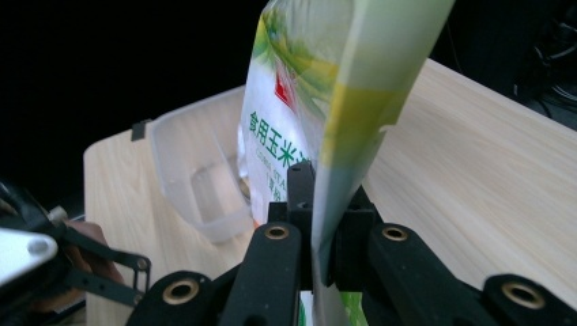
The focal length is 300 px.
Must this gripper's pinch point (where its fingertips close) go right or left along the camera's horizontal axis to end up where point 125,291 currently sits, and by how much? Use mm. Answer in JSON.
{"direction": "left", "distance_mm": 115}

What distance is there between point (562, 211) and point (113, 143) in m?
0.599

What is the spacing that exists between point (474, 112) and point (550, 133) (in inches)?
3.61

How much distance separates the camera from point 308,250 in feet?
0.254

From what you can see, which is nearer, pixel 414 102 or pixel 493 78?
pixel 414 102

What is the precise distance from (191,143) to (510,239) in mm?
373

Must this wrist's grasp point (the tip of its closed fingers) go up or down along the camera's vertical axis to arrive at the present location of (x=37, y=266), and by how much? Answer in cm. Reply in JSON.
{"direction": "down", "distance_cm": 5.3}

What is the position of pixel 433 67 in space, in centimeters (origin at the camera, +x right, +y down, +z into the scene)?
(25.7, -17.0, 52.1)

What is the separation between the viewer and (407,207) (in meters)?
0.333

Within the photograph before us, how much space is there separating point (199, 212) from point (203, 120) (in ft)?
0.376

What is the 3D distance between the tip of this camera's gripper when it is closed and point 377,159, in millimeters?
296

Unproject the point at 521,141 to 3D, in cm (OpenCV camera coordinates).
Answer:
(30.2, -2.7, 37.9)

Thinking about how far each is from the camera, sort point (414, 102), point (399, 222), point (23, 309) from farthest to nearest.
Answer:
point (414, 102) > point (399, 222) > point (23, 309)

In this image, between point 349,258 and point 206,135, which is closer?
point 349,258

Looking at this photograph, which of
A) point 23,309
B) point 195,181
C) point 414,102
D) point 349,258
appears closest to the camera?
point 349,258

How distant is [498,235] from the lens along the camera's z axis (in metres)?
0.297

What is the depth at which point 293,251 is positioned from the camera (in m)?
0.062

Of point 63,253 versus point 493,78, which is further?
point 493,78

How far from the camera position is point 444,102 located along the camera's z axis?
45.0 cm

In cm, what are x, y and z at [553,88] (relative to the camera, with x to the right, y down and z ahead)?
(106.1, -29.7, 117.7)

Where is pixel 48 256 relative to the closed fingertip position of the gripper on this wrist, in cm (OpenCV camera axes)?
(-14.6, 4.7, 5.6)

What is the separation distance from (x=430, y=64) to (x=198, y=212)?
466mm

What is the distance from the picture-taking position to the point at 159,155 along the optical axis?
1.035ft

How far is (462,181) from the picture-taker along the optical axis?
1.143 ft

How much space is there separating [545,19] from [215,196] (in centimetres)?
125.5

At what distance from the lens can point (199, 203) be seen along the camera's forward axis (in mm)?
372

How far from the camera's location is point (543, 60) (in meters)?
1.146
